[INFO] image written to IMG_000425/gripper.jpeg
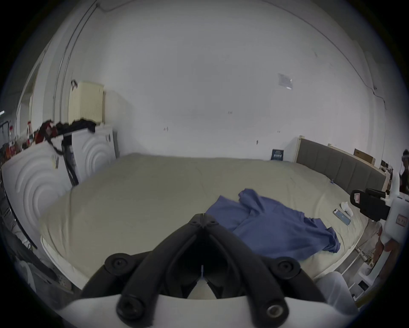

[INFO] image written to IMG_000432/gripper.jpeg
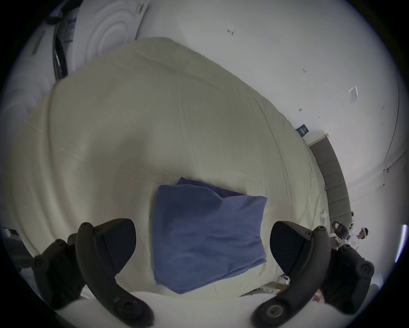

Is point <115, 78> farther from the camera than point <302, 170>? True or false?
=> False.
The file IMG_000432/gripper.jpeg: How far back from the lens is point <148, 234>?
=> It's 14.7 cm away.
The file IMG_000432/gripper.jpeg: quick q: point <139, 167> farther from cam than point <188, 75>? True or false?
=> False.
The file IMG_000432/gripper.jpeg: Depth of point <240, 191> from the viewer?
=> It's 26.2 cm away.
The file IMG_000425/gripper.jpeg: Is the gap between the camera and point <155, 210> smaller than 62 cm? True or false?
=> True.
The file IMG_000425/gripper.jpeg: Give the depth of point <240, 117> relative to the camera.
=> 113.3 cm.
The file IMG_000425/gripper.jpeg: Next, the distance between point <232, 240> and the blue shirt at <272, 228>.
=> Somewhere around 44.0 cm.
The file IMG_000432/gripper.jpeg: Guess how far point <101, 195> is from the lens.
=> It's 13.0 cm away.
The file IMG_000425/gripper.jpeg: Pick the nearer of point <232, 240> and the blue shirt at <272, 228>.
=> Point <232, 240>, it seems.
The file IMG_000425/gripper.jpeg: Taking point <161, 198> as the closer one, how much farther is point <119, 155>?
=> I'd say 69.0 cm.
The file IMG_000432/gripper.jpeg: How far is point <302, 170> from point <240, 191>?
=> Around 61.6 cm, point to point.
